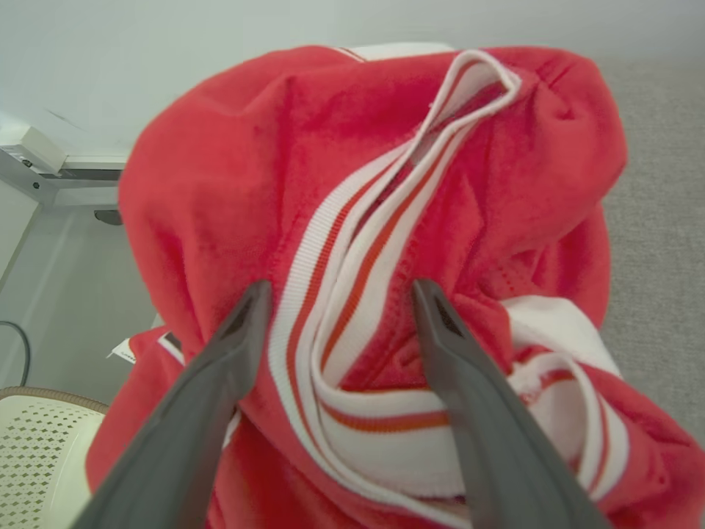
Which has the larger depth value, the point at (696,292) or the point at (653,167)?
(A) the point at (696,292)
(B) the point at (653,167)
B
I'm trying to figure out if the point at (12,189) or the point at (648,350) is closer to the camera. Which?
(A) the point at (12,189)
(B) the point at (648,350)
B
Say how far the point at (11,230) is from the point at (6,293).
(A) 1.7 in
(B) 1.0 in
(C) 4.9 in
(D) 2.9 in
C
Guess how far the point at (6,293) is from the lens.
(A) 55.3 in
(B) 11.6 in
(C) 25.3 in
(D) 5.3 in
C
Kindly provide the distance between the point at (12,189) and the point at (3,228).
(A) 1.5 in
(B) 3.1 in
B
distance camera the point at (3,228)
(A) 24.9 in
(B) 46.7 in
A
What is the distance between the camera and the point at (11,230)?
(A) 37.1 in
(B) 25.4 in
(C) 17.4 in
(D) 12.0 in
B
